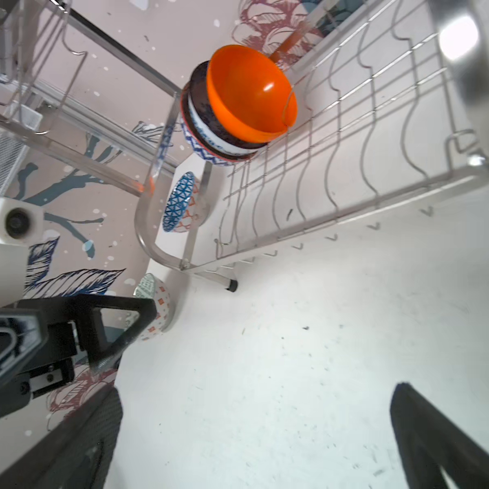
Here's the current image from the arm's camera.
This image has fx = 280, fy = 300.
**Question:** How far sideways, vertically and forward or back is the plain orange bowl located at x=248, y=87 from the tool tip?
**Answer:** left by 0.01 m, then up by 0.09 m, then forward by 0.31 m

